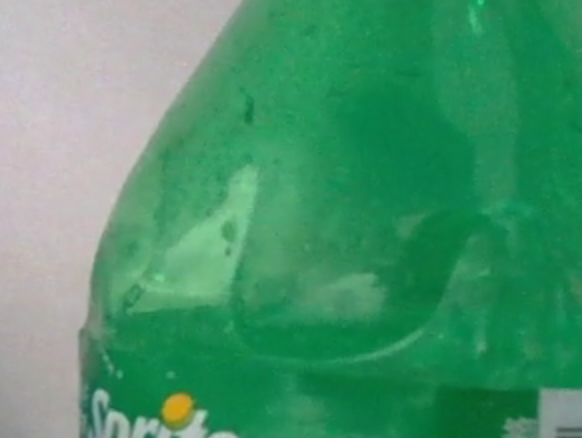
**Question:** Check if the spot at pixel x=15, y=395 is closer to camera than the spot at pixel x=345, y=267. (Y/N)
**Answer:** N.

**Question:** How far away from the viewer does the green bottle at x=403, y=315 sit?
**Answer:** Approx. 5.3 centimetres.

**Question:** Estimate the real-world distance between the spot at pixel x=293, y=285 and the green bottle at x=403, y=315.
**Answer:** Approx. 0.8 centimetres.

**Question:** Depth reading at the spot at pixel x=545, y=53?
**Answer:** Approx. 6.4 centimetres.

